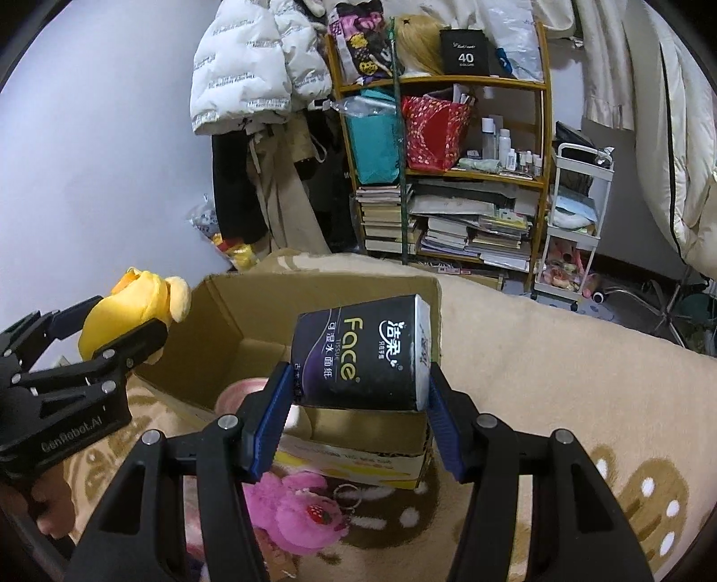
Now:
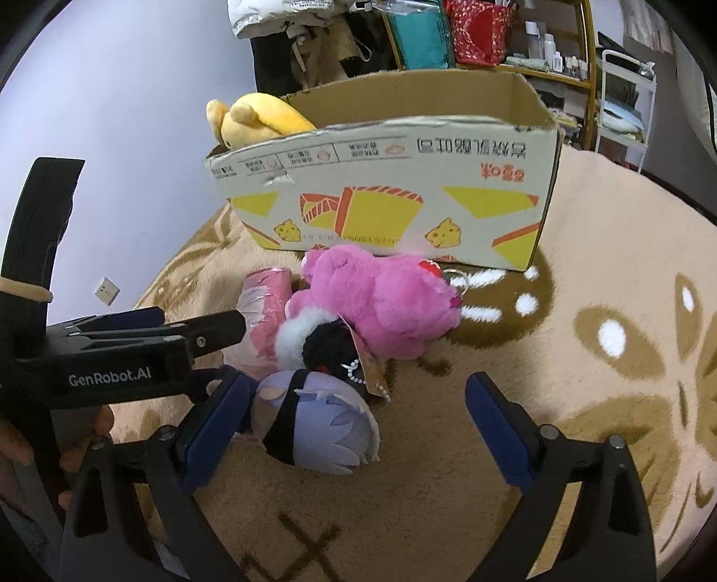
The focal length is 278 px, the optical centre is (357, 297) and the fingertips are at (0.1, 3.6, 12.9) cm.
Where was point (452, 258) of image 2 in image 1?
[346, 479]
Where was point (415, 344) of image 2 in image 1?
[310, 549]
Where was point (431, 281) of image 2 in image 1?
[314, 525]
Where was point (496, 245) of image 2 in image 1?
[382, 482]
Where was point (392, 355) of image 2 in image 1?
[295, 553]
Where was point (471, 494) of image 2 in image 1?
out of view
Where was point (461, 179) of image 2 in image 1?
[338, 462]
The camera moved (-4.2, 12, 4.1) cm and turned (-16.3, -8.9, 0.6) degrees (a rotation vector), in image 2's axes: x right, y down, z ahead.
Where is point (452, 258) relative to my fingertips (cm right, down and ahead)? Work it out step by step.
In image 1: (346, 479)
Lens distortion: too large to triangulate
Depth by eye ~ 19.0 cm
Right of the camera ~ 6.9 cm
Down from the camera ~ -2.8 cm
From the fingertips = (right, down, depth) - fingertips = (6.9, -2.8, 19.0) - (0.1, 3.6, 12.9) = (6.8, -6.4, 6.1) cm
If I closed now, would that point be between the fingertips? no
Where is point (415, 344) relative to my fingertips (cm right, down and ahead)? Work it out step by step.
In image 1: (310, 549)
Lens distortion: too large to triangulate
Depth by eye ~ 15.8 cm
Right of the camera = (x - centre x) * depth / focal length = (415 - 357) * 15.8 / 278 = 3.3 cm
Down from the camera = (y - centre y) * depth / focal length = (344 - 297) * 15.8 / 278 = 2.7 cm
From the fingertips = (right, down, depth) - fingertips = (3.3, 2.7, 15.8) - (0.1, 3.6, 12.9) = (3.2, -0.9, 2.9) cm
If I closed now, would that point be between the fingertips? no
